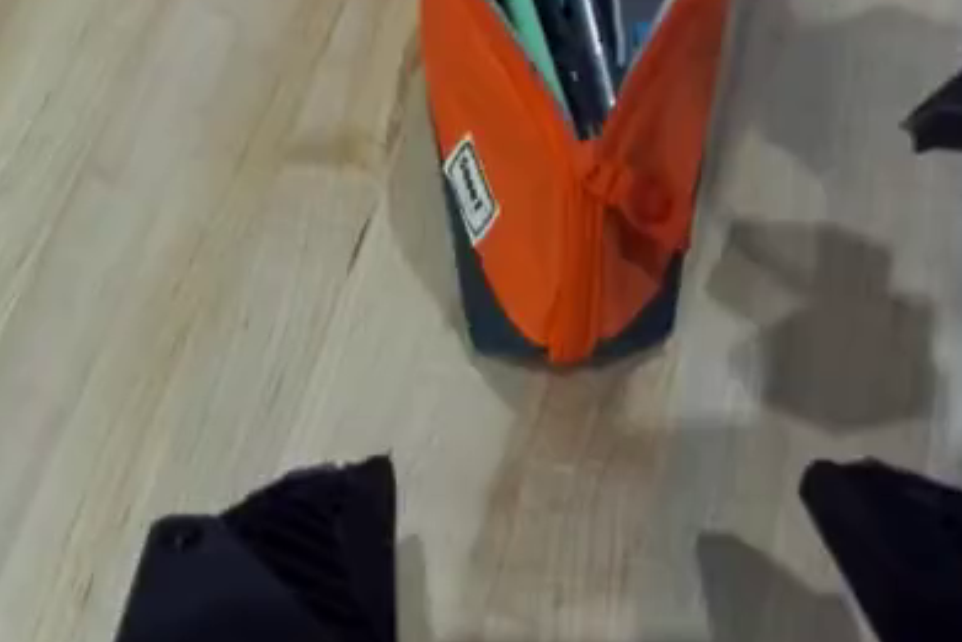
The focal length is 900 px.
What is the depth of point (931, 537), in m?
0.17
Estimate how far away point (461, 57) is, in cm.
31.1
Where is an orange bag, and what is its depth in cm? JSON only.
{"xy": [572, 207], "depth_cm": 27.9}
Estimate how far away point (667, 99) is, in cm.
28.8
